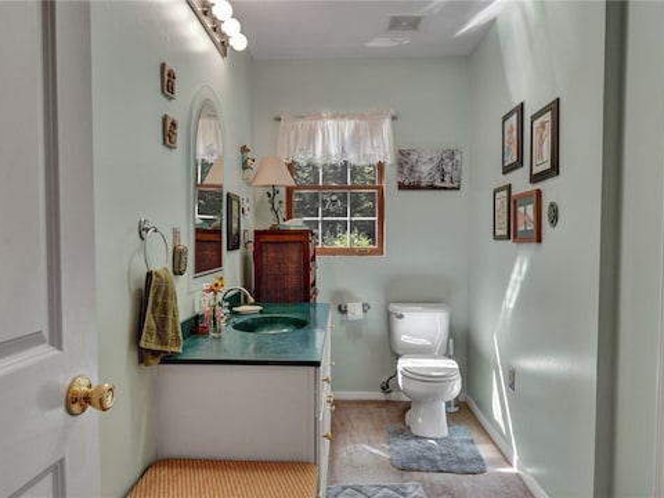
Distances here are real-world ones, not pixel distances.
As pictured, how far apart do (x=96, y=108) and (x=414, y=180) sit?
2555mm

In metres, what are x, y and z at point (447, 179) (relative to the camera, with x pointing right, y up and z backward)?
(0.86, 0.52, -3.41)

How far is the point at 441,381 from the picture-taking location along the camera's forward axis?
106 inches

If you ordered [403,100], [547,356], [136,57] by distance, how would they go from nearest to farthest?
[136,57] < [547,356] < [403,100]

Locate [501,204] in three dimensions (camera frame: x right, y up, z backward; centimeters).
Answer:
(100, 27, -271)

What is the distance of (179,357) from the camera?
61.0 inches

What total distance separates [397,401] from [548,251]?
1.85 meters

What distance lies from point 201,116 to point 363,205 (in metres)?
1.69

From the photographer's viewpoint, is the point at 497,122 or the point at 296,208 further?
the point at 296,208

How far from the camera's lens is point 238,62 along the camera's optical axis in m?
2.92

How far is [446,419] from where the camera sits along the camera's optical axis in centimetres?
299

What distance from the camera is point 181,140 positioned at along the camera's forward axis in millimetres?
1839

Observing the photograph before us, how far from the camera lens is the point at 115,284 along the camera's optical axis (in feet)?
4.25

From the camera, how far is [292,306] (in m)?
2.75

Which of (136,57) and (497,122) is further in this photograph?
(497,122)

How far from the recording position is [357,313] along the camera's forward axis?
3373 mm

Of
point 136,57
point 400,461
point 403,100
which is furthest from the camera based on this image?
point 403,100

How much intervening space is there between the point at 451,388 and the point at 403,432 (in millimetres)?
465

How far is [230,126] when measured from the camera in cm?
271

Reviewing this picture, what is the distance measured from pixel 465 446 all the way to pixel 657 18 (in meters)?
2.32

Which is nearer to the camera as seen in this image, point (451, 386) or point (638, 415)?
point (638, 415)

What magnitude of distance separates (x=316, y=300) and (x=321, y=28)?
6.02ft

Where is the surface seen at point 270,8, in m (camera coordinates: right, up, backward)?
(-0.36, 1.39, -2.62)
